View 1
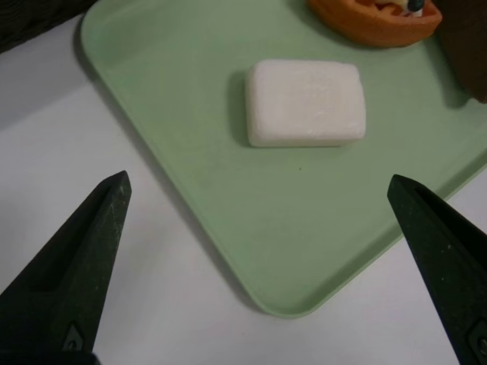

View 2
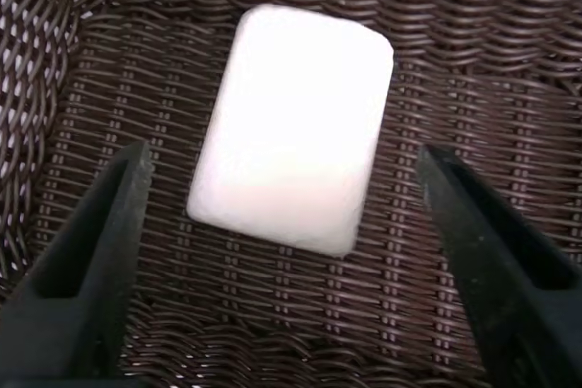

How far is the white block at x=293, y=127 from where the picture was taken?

about 17.7cm

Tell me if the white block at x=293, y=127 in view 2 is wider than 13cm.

no

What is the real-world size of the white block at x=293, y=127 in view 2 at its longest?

about 9.2cm

